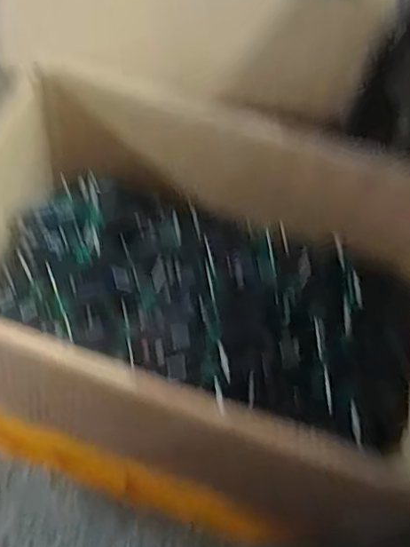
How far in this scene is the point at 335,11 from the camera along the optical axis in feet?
2.064

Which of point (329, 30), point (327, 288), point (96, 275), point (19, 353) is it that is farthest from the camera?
point (329, 30)

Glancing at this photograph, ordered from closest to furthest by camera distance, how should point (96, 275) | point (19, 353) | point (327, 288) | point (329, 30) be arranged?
point (19, 353) → point (96, 275) → point (327, 288) → point (329, 30)

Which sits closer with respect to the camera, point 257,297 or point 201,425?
point 201,425

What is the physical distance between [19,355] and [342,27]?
1.650ft

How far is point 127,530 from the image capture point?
760 millimetres

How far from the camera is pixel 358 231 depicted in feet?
1.885

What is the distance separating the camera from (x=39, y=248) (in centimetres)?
51.7

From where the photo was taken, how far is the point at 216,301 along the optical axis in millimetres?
520

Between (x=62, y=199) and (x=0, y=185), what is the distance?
0.224ft

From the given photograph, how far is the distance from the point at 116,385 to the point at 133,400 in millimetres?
17

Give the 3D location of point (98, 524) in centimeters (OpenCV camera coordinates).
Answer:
(-16.8, 39.8, 76.2)

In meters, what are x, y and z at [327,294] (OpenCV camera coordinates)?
(0.118, 0.025, 0.551)

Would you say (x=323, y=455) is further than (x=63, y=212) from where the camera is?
No

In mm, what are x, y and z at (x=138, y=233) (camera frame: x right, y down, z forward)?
(-72, -38, 546)

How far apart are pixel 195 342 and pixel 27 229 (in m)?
0.208

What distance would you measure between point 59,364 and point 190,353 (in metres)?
0.140

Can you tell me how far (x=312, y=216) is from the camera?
0.592 metres

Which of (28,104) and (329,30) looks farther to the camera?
(329,30)

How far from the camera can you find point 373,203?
21.52 inches

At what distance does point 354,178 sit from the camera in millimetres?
540

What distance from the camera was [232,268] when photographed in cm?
54.3

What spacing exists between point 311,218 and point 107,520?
540 mm
